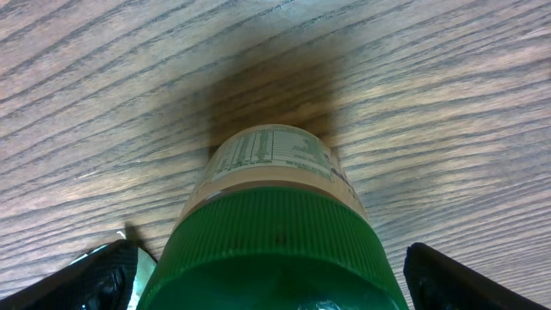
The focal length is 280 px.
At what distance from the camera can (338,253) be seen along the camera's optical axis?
6.5 cm

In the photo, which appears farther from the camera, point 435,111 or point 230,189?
point 435,111

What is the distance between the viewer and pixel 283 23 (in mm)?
113

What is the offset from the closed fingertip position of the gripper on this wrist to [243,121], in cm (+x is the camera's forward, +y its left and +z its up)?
(3.4, 1.3, 4.9)

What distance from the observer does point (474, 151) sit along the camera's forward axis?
13.3 centimetres

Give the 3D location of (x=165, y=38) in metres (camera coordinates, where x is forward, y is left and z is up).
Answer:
(0.115, 0.045, 0.048)

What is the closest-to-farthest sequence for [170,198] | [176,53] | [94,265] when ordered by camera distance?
1. [94,265]
2. [176,53]
3. [170,198]

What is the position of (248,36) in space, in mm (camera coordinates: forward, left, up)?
(115, 10, 48)

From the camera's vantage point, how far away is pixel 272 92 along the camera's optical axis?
0.123 meters

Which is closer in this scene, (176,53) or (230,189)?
(230,189)

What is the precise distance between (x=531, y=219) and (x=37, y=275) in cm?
28.1

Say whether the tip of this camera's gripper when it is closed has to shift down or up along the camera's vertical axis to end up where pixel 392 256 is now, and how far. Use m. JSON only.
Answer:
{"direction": "down", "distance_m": 0.023}

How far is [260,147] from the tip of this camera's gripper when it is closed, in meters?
0.039

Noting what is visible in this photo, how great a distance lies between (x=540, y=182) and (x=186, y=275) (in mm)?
171

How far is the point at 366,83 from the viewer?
12.2cm

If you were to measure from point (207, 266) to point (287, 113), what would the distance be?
80mm

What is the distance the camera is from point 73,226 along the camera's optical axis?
0.152 metres

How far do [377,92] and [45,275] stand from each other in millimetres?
212

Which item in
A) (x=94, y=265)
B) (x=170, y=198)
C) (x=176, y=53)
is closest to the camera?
(x=94, y=265)

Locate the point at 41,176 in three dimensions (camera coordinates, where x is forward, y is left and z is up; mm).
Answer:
(140, 118, -12)

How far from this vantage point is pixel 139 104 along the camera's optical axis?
0.413 ft

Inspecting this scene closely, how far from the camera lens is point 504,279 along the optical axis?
0.162m

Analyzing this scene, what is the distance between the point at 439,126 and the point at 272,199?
9.6 centimetres

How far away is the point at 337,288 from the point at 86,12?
0.135 m

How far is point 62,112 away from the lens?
12.8 cm

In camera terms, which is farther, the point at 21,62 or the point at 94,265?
the point at 21,62

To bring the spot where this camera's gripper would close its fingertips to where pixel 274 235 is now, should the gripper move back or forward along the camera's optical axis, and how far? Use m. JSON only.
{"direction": "back", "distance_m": 0.029}
